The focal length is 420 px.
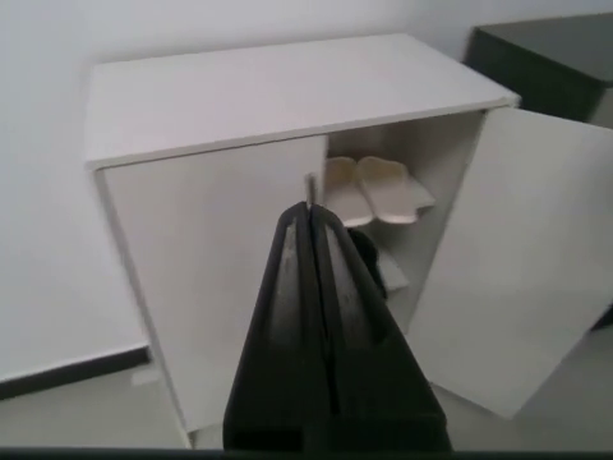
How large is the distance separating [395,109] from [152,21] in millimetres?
366

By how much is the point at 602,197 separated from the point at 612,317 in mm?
935

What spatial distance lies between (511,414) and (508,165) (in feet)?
1.819

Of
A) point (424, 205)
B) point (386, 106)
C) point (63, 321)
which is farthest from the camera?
point (63, 321)

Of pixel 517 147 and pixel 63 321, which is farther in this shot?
pixel 63 321

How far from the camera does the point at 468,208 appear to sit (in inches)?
25.14

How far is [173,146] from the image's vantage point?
0.402 m

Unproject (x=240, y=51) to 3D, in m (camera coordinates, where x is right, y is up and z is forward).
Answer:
(-0.099, 0.264, 0.613)

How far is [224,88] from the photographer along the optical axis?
0.510 m

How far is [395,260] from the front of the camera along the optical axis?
2.950ft

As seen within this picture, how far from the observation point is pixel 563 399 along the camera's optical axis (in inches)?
43.32

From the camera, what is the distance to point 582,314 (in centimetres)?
66.0

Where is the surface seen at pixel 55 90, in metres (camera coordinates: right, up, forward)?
(-0.368, 0.205, 0.581)

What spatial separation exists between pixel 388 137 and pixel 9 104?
2.127 feet

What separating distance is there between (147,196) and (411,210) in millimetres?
412

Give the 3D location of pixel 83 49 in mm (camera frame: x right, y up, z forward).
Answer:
(-315, 255, 564)

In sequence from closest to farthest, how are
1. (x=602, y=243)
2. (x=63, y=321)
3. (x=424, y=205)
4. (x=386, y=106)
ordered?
(x=386, y=106), (x=602, y=243), (x=424, y=205), (x=63, y=321)

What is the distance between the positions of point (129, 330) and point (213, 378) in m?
0.366

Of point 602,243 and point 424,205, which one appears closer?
point 602,243

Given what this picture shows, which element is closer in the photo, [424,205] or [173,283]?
[173,283]

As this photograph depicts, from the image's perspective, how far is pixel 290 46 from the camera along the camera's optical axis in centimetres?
63.9

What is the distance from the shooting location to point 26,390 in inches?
37.37

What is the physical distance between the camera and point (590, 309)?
64.9 centimetres
